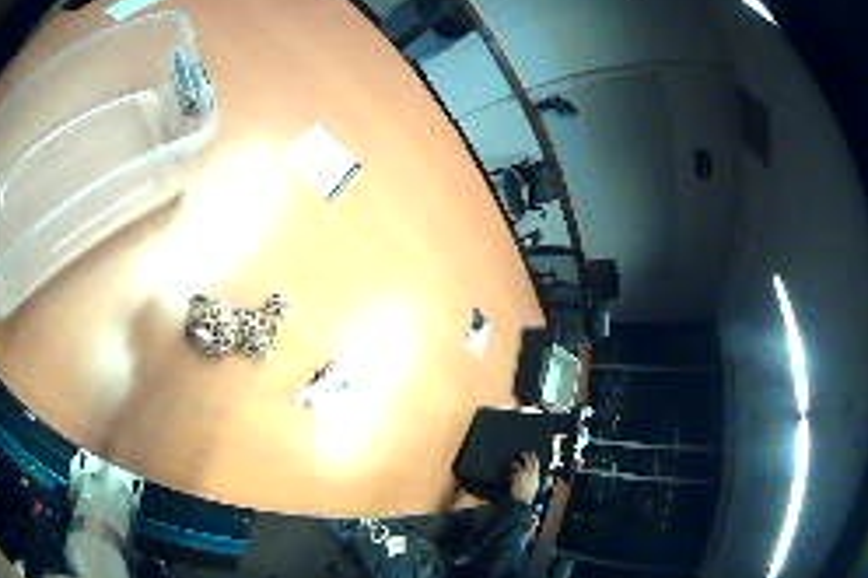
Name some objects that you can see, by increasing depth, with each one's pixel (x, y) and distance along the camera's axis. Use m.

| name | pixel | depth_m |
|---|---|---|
| leopard print plush toy | [208, 320] | 0.318 |
| leopard print plush toy | [257, 327] | 0.374 |
| white card | [323, 162] | 0.526 |
| black laptop | [484, 460] | 0.818 |
| white card | [477, 341] | 0.993 |

